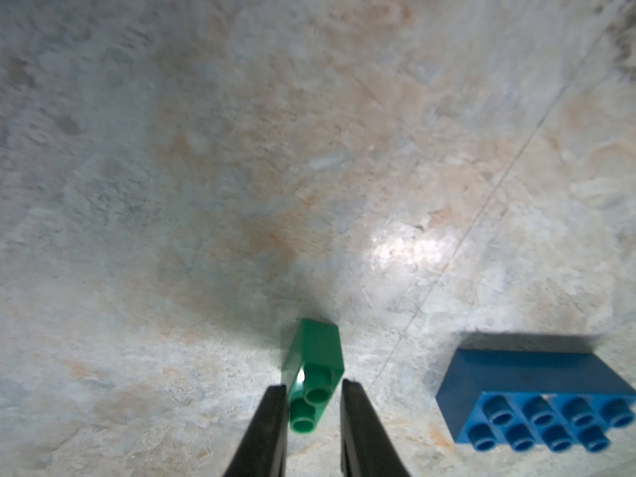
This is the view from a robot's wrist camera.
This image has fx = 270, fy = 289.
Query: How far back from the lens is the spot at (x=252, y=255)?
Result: Approximately 8.9 cm.
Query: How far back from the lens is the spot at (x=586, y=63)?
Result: Approximately 7.0 cm.
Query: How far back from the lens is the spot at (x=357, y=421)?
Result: Approximately 7.3 cm.
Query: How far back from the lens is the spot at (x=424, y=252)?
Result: Approximately 9.2 cm.
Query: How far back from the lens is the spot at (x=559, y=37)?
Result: Approximately 6.8 cm.
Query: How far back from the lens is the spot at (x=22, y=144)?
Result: Approximately 7.1 cm.
